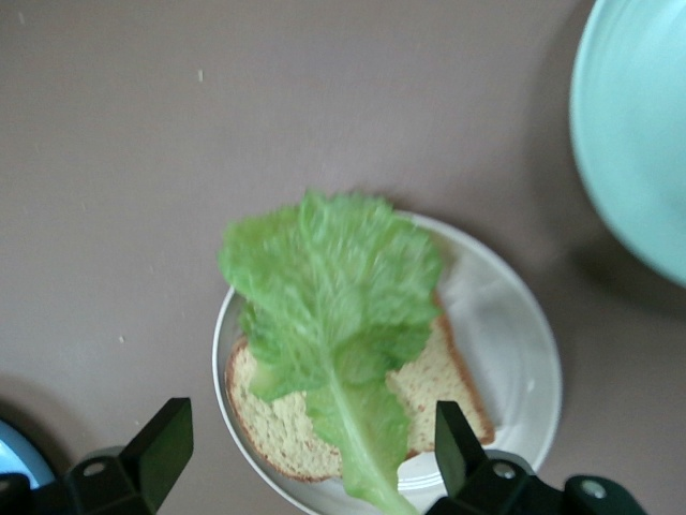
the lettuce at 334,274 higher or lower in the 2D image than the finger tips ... higher
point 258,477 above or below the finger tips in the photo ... below
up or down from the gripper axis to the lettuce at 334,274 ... up
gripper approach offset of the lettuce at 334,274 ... 0.056 metres
